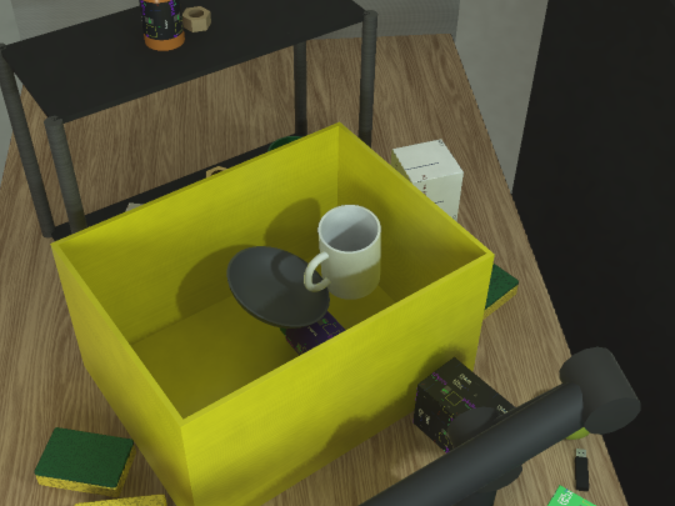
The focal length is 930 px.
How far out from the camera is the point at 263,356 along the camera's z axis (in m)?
1.220

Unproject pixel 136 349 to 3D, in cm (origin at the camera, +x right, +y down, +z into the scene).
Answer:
(-26.1, 12.5, 122.7)

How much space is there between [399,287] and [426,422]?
21.0 cm

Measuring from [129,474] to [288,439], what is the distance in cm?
21.2

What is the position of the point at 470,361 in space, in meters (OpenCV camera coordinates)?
(0.169, 0.138, 1.181)

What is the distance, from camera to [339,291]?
1.201 meters

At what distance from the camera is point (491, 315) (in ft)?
4.197

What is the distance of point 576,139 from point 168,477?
3.298ft

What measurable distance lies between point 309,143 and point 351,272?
18.0cm

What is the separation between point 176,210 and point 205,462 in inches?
12.88

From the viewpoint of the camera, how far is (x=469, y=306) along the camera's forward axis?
1.090m

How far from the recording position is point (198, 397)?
3.849ft

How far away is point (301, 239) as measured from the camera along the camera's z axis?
1.313m

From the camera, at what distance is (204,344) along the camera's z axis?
4.048 ft

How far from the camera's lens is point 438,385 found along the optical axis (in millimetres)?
1095

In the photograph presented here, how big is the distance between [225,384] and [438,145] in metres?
0.412

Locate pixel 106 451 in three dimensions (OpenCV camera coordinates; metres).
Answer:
(-0.266, 0.229, 1.089)

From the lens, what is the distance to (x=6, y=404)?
1167 mm
